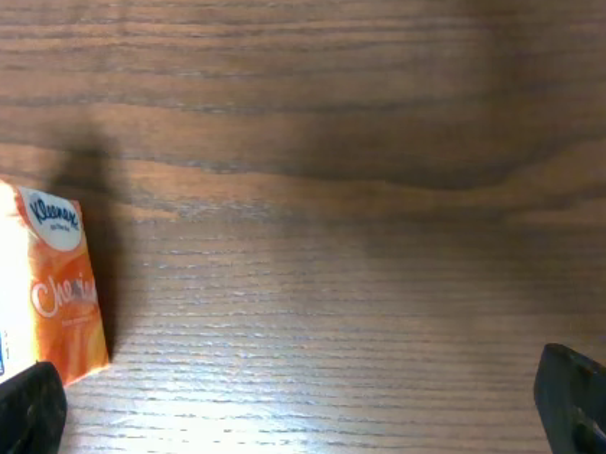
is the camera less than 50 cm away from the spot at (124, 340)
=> Yes
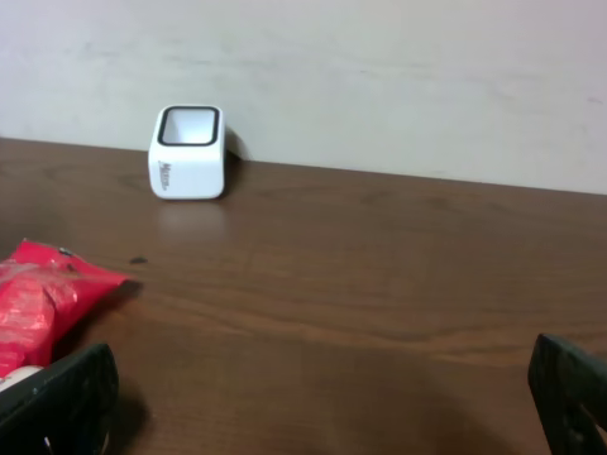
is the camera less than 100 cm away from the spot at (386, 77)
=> Yes
